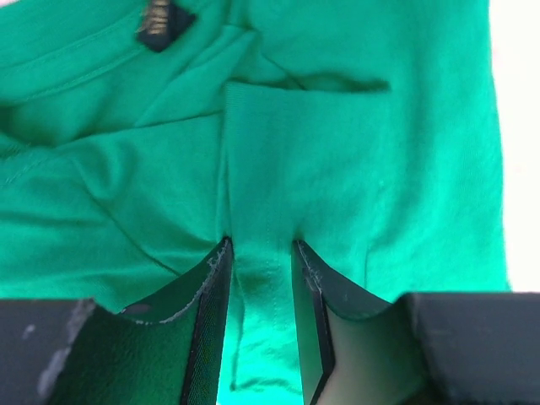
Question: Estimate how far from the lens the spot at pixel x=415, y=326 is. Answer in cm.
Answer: Roughly 3.6 cm.

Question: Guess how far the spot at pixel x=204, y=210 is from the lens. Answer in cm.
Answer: Roughly 14.7 cm.

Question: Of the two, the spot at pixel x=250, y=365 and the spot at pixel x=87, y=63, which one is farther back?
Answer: The spot at pixel x=250, y=365.

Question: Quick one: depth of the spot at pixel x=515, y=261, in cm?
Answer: Roughly 18.8 cm.

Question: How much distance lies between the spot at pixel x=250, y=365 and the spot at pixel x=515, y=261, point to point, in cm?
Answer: Roughly 16.1 cm.

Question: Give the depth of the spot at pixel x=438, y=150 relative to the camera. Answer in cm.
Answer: Roughly 14.8 cm.

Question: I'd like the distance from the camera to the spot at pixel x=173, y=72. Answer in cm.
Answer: Roughly 13.3 cm.

